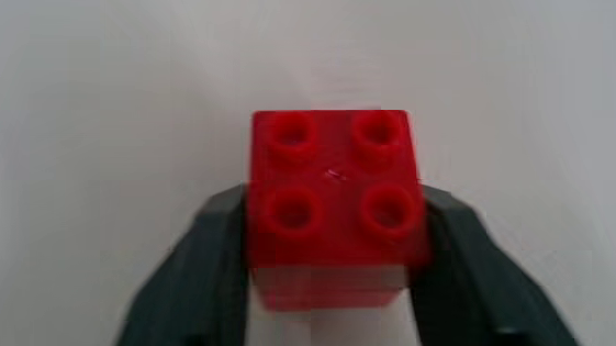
Can I get the width of the red cube located at column 333, row 208? Measure in meters. Tell me briefly.
=> 0.031 metres or so.
